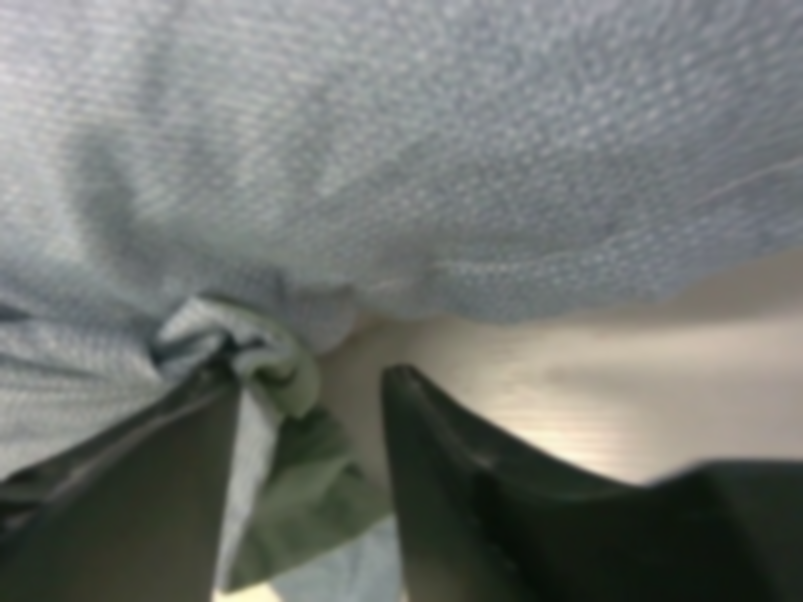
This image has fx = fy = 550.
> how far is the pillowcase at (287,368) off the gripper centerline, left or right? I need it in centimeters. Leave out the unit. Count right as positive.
-0.7
